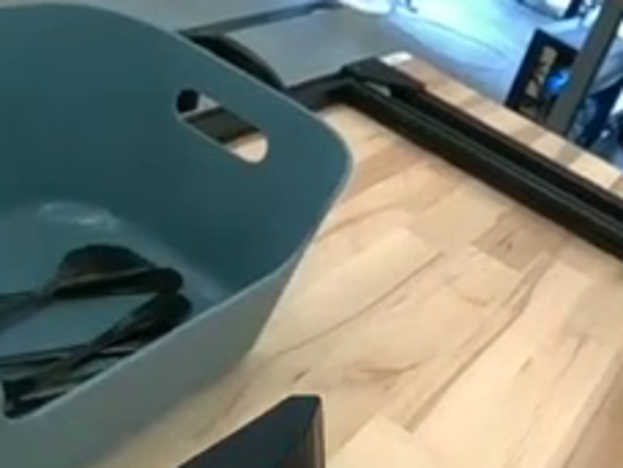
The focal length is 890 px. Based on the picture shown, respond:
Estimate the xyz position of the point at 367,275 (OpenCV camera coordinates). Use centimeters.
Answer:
(3.7, 2.6, 56.8)

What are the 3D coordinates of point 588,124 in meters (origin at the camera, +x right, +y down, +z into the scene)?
(0.825, -0.326, 2.558)

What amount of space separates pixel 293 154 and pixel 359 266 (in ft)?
0.45

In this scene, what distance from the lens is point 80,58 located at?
483 mm

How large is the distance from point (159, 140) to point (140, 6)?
2.59m

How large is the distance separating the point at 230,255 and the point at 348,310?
0.08 metres

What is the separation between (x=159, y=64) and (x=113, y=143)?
53 millimetres

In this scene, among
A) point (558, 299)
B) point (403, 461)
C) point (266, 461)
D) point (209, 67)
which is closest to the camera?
point (266, 461)

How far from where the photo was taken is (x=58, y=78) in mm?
483

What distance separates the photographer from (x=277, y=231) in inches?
18.41

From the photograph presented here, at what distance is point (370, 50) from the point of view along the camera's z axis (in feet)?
10.72

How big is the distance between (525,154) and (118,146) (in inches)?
15.27

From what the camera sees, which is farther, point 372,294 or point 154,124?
point 372,294

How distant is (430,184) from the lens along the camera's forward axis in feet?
2.30

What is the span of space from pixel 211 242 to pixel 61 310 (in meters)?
0.09

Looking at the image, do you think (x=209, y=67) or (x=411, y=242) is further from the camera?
(x=411, y=242)

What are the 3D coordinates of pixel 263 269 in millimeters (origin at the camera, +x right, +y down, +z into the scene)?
(-23, 19, 479)

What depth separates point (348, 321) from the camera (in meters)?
0.52

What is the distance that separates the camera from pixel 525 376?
521mm

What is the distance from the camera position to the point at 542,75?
257.4 cm

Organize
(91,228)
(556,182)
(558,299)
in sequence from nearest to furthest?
(91,228) < (558,299) < (556,182)

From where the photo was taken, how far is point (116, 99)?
1.624 ft

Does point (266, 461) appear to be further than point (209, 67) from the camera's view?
No
